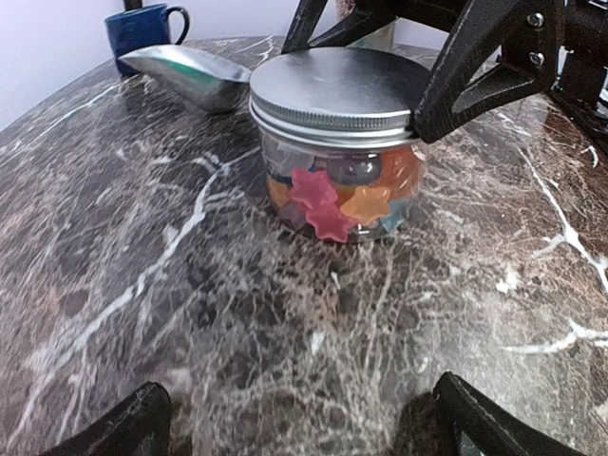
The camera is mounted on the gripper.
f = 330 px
what sideways move puts the gripper in line with the small jar at column 330, row 108 in cm? Format: JSON Positive means left.

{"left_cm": -0.8}

Along the gripper's pointing direction, how far is the fingertip plane from the small jar at column 330, row 108 in cm? Format: JSON

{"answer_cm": 5.0}

Please report the up or down distance, in the wrist camera image, between the gripper's pointing line and the shiny metal scoop at column 212, row 81. Measure in cm. Format: JSON Use signs: + is up.

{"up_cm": 9.7}

what sideways move puts the gripper in line with the shiny metal scoop at column 212, row 81 in cm? Format: JSON Count left as positive.

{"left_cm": 6.5}

Vertically, in the gripper's view, how far is the small jar at column 330, row 108 from the jaws' center line in cm? Format: JSON Use signs: + is up.

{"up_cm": 8.1}

Along the line the hand is pointing, how far ahead of the fingertips does the shiny metal scoop at column 212, row 81 lie in cm? Format: JSON

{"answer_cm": 17.7}

